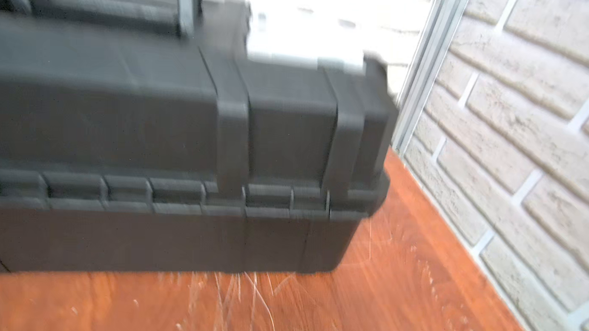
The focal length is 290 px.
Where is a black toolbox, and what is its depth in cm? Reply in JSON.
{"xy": [110, 149], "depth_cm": 16.2}
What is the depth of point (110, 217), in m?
0.190
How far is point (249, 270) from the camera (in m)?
0.261
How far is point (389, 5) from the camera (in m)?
0.412
